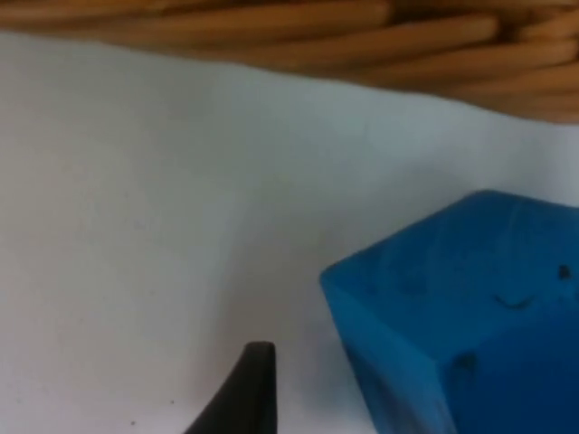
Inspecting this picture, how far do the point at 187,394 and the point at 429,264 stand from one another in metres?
0.060

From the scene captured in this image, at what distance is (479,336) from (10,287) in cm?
8.7

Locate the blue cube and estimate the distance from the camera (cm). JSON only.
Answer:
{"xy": [461, 308], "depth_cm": 9.7}

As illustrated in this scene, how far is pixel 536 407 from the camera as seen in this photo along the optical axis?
9.1 centimetres

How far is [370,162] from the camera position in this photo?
12.8 centimetres

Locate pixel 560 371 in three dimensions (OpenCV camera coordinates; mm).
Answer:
(44, 24, 92)

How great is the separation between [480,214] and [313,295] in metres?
0.043

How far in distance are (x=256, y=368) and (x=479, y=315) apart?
40 millimetres

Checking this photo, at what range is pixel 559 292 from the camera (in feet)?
0.303

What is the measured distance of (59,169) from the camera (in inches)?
4.23

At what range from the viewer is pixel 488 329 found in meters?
0.089

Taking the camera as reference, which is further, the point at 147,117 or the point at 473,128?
the point at 473,128

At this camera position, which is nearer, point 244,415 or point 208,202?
point 244,415

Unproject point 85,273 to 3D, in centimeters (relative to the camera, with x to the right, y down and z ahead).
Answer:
(-4.2, 0.9, 11.2)

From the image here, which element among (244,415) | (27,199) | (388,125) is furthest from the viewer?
(388,125)

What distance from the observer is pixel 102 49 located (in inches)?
4.18

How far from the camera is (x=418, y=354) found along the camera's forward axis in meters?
0.092

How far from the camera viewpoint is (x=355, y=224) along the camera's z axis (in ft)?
0.426
